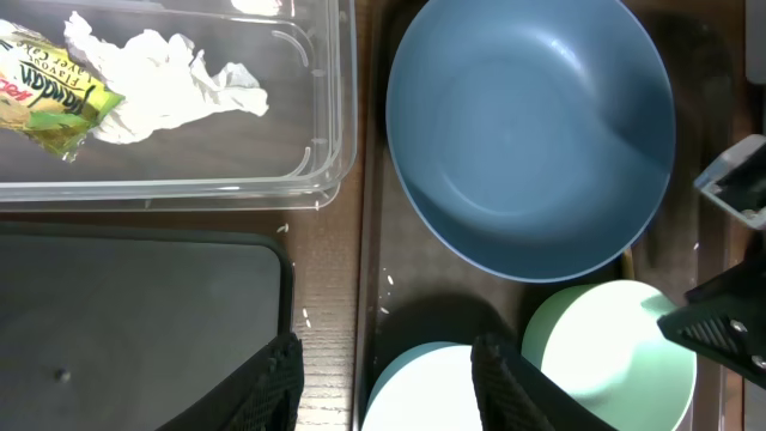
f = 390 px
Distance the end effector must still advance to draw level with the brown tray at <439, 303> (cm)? 15.4 cm
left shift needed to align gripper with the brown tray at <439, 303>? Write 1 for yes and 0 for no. 0
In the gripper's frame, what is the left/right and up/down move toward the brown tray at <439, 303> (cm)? 3.9 cm to the right; 10.8 cm down
